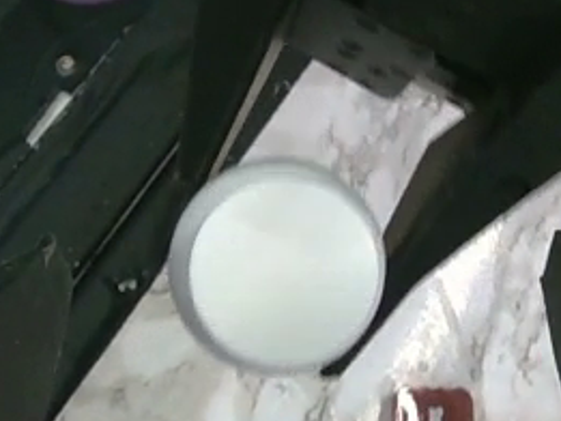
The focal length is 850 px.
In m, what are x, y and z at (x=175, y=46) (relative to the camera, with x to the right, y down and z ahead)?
(-0.061, -0.097, 0.495)

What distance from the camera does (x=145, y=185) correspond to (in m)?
0.474

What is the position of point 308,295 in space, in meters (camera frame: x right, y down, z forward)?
(0.006, 0.017, 0.171)

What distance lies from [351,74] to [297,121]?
244 millimetres

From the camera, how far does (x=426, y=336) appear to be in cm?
45.8

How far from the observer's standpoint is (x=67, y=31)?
49.1 cm

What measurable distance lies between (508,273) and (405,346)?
0.073m

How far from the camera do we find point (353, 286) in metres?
0.172

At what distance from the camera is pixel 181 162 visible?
0.209 metres

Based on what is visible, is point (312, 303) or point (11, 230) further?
point (11, 230)

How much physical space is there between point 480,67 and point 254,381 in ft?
0.936

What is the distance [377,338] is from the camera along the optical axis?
45.6cm

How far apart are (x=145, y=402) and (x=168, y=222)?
3.79 inches

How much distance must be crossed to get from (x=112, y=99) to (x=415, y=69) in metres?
0.293

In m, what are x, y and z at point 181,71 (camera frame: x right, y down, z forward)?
(-0.057, -0.081, 0.493)

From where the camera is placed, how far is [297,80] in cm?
49.6

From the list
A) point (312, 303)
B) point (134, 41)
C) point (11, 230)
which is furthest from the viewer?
point (134, 41)

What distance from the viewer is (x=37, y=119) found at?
0.475 m

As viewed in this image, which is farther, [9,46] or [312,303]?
[9,46]

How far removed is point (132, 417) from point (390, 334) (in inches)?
5.52

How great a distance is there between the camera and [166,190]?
1.558 ft

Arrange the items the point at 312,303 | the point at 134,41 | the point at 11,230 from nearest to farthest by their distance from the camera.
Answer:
the point at 312,303 < the point at 11,230 < the point at 134,41

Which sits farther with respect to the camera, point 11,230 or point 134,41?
point 134,41
